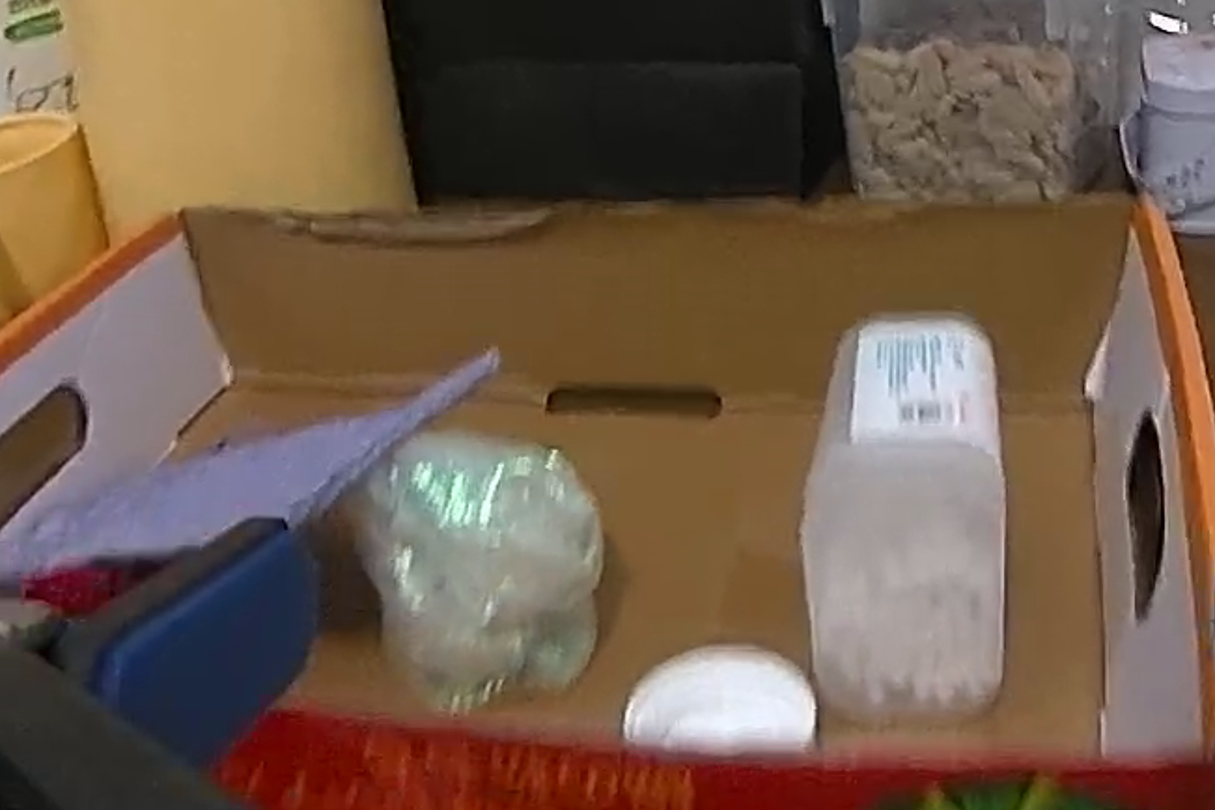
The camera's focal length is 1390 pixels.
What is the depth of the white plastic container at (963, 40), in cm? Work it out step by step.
True span: about 11.9 cm
Edges: (835, 40), (1120, 40)
Span in the image = 1120 - 835 = 285 px
Distance = focal length * true span / span in the image = 1390 * 11.9 / 285 = 58.0 cm
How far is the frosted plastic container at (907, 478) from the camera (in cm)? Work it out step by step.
True span: about 4.3 cm
Edges: (803, 517), (1005, 517)
Span in the image = 1005 - 803 = 202 px
Distance = focal length * true span / span in the image = 1390 * 4.3 / 202 = 29.6 cm
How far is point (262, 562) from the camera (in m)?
0.12
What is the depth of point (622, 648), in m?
0.34
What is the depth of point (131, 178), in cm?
53.4
